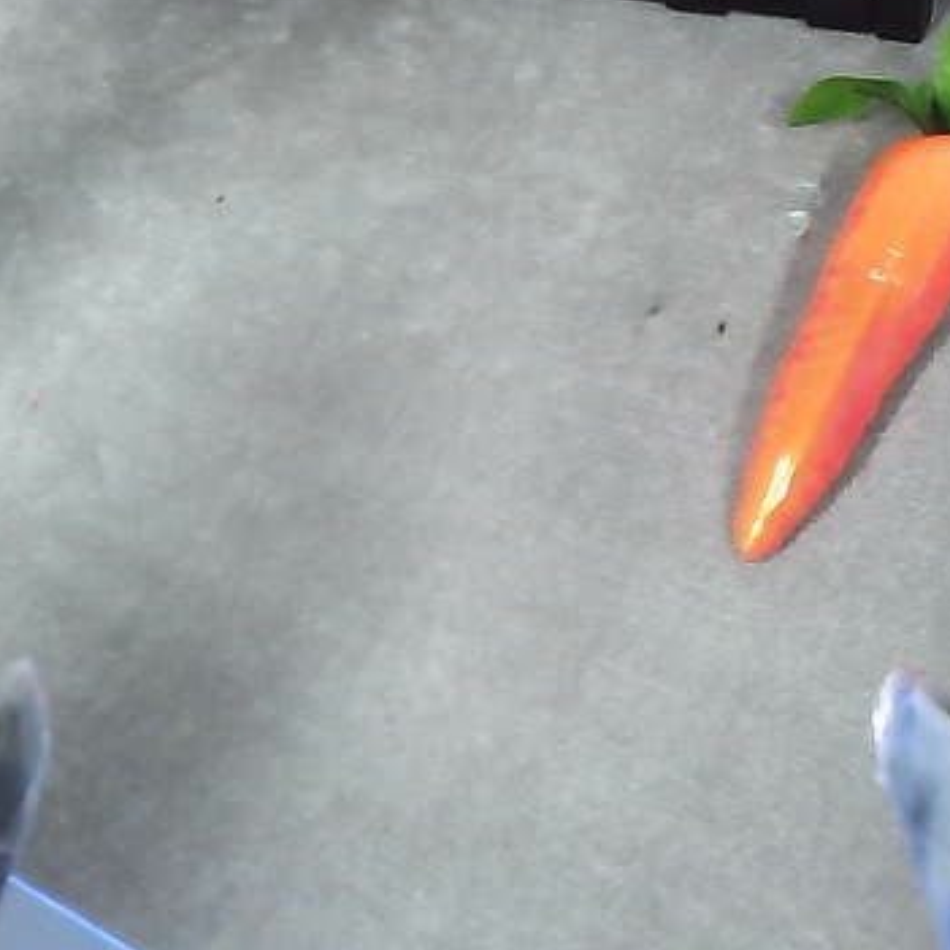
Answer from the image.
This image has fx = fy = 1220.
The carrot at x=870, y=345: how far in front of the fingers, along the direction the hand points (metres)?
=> about 0.230 metres
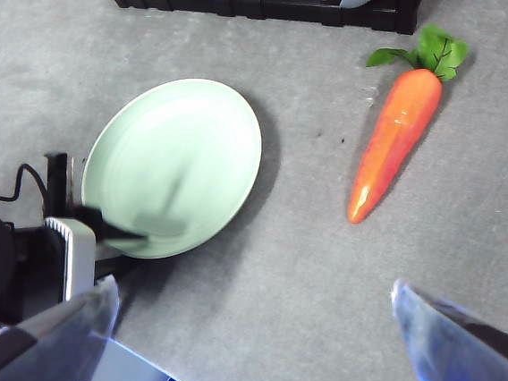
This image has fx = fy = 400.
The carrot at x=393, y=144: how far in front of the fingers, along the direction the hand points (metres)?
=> about 0.212 metres
